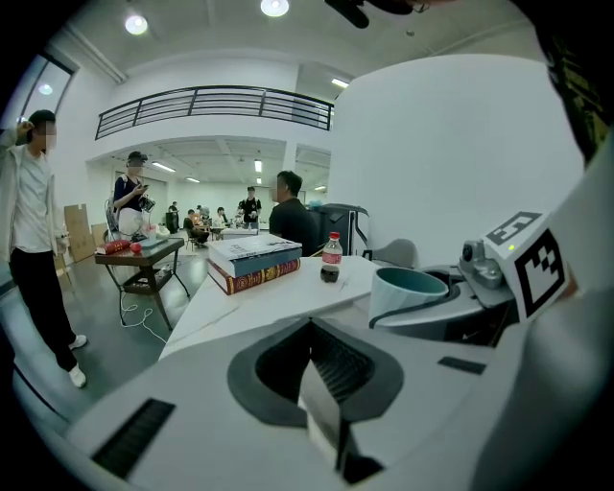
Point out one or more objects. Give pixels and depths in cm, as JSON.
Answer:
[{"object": "cup", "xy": [408, 292], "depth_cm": 10.4}]

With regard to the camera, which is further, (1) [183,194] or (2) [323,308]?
(1) [183,194]

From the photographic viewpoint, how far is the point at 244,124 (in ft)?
7.083

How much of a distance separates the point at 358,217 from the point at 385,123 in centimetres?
132.4

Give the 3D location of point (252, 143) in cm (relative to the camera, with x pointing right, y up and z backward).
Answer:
(-125.8, 235.7, -276.3)

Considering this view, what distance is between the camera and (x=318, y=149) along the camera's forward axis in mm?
2706

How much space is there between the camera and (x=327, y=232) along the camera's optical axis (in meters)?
1.428

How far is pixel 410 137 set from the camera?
3.636 feet

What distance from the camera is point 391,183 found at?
1422 mm

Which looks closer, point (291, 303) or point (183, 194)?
point (291, 303)

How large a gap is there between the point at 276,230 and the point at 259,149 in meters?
3.319

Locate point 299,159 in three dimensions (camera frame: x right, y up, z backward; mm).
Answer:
(-221, 2320, -3504)

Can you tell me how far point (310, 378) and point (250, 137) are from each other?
10.800ft

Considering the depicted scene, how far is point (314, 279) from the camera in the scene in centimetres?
46.8

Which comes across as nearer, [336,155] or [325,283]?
[325,283]

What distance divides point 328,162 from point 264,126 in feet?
6.059

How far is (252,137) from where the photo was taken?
228.2cm

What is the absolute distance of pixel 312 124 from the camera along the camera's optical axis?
266.3 cm
